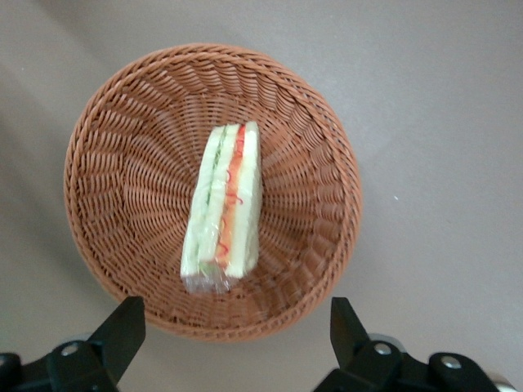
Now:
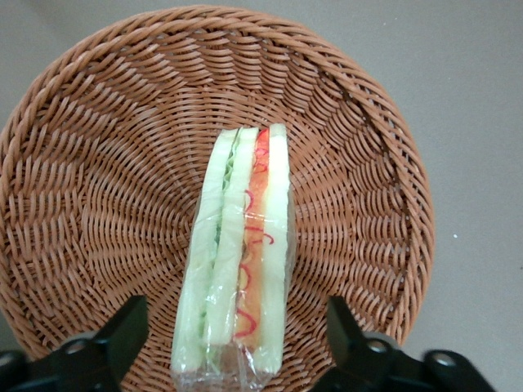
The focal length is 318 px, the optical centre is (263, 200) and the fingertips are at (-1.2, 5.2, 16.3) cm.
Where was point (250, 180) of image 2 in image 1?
[230, 163]
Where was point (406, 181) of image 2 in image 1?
[338, 160]
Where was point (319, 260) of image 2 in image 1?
[293, 218]
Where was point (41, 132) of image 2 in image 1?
[94, 135]
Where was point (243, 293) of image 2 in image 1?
[221, 233]
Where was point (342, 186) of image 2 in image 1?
[305, 163]
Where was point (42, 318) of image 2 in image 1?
[104, 258]
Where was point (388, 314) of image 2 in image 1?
[332, 253]
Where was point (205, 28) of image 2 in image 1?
[197, 59]
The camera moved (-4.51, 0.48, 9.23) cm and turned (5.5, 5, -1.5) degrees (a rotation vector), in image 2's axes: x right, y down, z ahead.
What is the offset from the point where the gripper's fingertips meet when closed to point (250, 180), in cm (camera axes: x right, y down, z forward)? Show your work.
In image 1: (230, 163)
Lens distortion: small
With the camera's turn undone = (230, 163) rotated by (-5.5, -5, 1.5) degrees = (203, 192)
Shift in x = 203 - 250 = -47 px
Pixels from centre = 203 - 263 = -60 px
Depth = (focal length × move right - pixels from centre × move ahead) / shift = (318 × (-4.51) - (-60) × 9.23) / (-47) = (-1434.18 - (-553.8)) / (-47) = -880.38 / (-47) = 18.7 cm
Right of the camera = (x - centre x) × depth / focal length = (250 - 263) × 18.7 / 318 = -0.8 cm
Down from the camera = (y - centre y) × depth / focal length = (180 - 200) × 18.7 / 318 = -1.2 cm
Offset = (right, down, depth) - fingertips = (-0.8, -1.2, 18.7) - (-1.2, 5.2, 16.3) = (0.4, -6.4, 2.4) cm
Between the fingers? no
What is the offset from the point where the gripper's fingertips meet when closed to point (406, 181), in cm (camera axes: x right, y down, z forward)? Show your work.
In image 1: (338, 160)
Lens distortion: small
With the camera's turn undone = (338, 160) rotated by (-5.5, -5, 1.5) degrees = (309, 193)
Shift in x = 309 - 406 = -97 px
Pixels from centre = 309 - 263 = 46 px
Depth = (focal length × move right - pixels from centre × move ahead) / shift = (318 × (-4.51) - 46 × 9.23) / (-97) = (-1434.18 - 424.58) / (-97) = -1858.76 / (-97) = 19.2 cm
Right of the camera = (x - centre x) × depth / focal length = (406 - 263) × 19.2 / 318 = 8.6 cm
Down from the camera = (y - centre y) × depth / focal length = (181 - 200) × 19.2 / 318 = -1.1 cm
Offset = (right, down, depth) - fingertips = (8.6, -1.1, 19.2) - (-1.2, 5.2, 16.3) = (9.8, -6.3, 2.9) cm
Between the fingers? no
